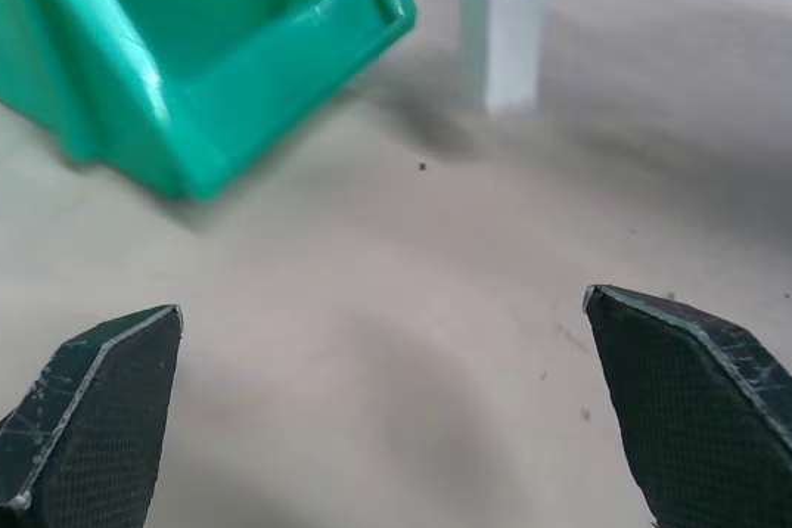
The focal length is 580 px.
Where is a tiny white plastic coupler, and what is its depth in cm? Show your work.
Pixel: (505, 52)
Endpoints: (460, 44), (540, 44)
Apparent size = 540 - 460 = 80 px
Actual size ~ 2.5 cm
Depth = focal length * actual size / apparent size = 580 * 2.5 / 80 = 18.1 cm
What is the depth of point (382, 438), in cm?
13.4
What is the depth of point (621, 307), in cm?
8.9
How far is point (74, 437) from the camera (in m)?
0.063
